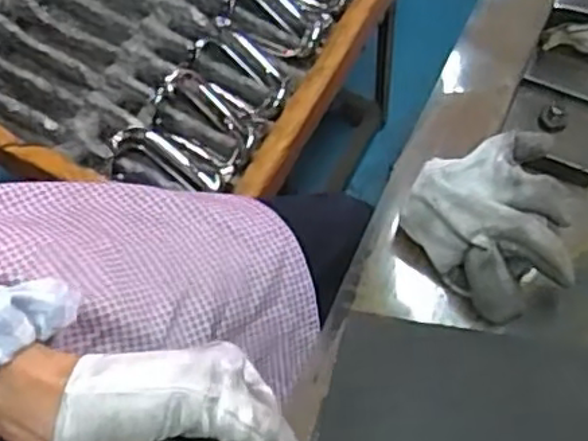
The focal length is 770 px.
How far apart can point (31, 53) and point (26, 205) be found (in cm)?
33.7

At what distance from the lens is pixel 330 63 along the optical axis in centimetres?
79.2

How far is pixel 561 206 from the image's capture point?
42.0 cm

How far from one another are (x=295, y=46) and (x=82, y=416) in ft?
1.904

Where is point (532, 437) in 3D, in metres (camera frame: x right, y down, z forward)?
(0.128, 0.117, 0.408)

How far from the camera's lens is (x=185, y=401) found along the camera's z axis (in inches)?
12.32

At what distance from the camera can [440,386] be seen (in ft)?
1.387

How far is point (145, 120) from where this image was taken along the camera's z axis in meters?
0.793

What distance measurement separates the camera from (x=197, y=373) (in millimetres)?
322

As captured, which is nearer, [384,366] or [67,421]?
[67,421]

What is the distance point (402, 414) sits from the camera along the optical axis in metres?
0.419

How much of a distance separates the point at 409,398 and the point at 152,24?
54.1cm

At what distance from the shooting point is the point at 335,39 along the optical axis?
800 mm

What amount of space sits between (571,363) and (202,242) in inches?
10.83

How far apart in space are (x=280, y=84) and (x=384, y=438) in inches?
18.67

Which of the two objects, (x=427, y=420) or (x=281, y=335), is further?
(x=281, y=335)

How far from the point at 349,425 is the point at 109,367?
0.488ft

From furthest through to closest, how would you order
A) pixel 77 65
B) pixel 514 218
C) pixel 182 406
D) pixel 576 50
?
pixel 77 65
pixel 576 50
pixel 514 218
pixel 182 406

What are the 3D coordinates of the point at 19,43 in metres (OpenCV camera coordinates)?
(-0.290, -0.187, 0.827)

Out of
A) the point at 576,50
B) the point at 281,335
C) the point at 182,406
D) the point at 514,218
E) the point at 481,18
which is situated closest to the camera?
the point at 182,406

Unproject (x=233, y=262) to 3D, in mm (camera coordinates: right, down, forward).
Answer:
(-45, 32, 573)

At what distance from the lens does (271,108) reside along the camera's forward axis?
31.42 inches
